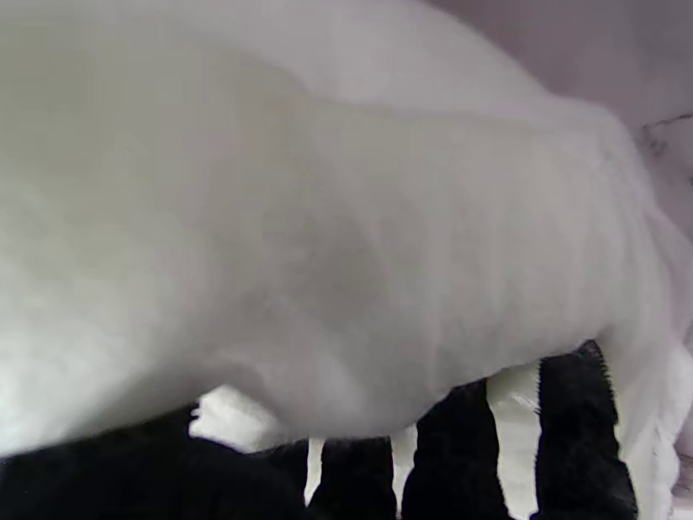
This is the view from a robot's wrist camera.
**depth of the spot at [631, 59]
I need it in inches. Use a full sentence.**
The range from the camera to the spot at [631, 59] is 4.3 in.

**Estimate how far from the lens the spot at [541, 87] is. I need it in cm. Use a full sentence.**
Seen from the camera, the spot at [541, 87] lies at a depth of 10.9 cm.

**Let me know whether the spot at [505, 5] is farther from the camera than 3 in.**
yes

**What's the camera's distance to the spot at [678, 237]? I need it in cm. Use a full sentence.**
From the viewpoint of this photo, the spot at [678, 237] is 13.0 cm away.

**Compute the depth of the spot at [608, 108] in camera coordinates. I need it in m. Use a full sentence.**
From where the picture was taken, the spot at [608, 108] is about 0.114 m away.

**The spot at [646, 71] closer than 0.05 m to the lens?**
no

